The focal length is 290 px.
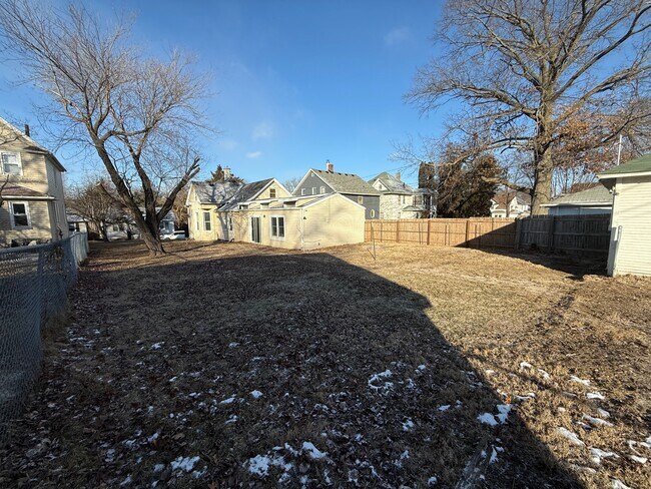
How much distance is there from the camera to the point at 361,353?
3.98 metres

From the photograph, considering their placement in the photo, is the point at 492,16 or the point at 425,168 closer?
the point at 492,16

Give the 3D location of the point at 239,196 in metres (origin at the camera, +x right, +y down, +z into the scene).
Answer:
(-7.74, -4.30, 26.41)

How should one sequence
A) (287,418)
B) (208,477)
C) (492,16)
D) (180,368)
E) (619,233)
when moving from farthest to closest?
1. (492,16)
2. (619,233)
3. (180,368)
4. (287,418)
5. (208,477)

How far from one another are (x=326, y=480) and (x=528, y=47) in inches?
762

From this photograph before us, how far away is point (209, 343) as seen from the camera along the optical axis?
443 centimetres

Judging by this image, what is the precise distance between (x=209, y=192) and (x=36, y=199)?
14.2 metres

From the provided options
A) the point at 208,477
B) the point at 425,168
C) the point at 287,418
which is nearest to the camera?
the point at 208,477

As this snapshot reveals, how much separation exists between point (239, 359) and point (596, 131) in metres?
18.4

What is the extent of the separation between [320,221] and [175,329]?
13.5m

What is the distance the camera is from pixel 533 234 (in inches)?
591

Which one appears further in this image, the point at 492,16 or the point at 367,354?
the point at 492,16

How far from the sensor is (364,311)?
5801mm

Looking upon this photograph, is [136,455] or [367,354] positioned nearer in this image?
[136,455]

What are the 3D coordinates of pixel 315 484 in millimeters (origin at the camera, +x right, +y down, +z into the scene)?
(-67, 1685, 2051)

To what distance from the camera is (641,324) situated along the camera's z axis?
194 inches

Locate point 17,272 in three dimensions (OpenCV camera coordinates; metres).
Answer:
(-3.71, 0.33, 3.51)

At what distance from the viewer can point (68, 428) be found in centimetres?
261

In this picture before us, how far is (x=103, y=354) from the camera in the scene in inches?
163

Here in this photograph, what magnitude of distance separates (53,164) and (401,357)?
892 inches

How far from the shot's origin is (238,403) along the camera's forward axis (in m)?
2.94

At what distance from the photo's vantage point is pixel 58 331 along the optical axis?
4.92m

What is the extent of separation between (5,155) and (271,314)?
60.2 feet
